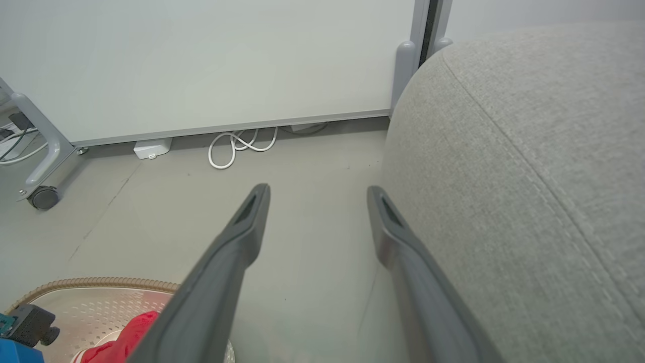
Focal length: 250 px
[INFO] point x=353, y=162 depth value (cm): 63.5
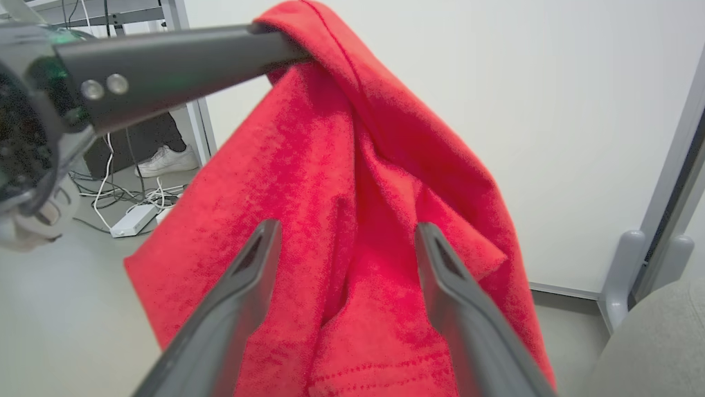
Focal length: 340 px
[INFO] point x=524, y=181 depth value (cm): 67.1
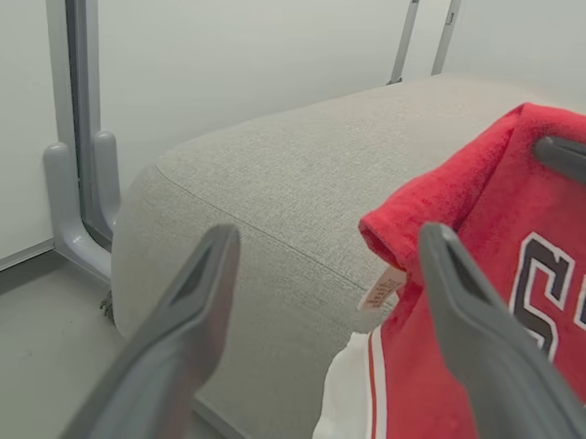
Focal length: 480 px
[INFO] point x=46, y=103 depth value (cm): 71.4
